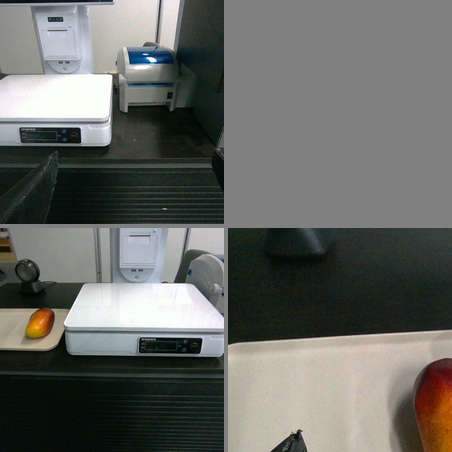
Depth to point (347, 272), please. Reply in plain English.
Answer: Looks like 466 mm.
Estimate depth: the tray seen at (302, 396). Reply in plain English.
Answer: 333 mm from the camera.
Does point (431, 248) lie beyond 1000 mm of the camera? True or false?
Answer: false
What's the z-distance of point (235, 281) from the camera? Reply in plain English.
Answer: Close to 480 mm.
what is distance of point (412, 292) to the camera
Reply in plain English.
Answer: Maybe 419 mm.
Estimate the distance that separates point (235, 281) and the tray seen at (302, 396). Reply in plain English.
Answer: Roughly 221 mm.
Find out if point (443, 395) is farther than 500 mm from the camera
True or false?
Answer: false
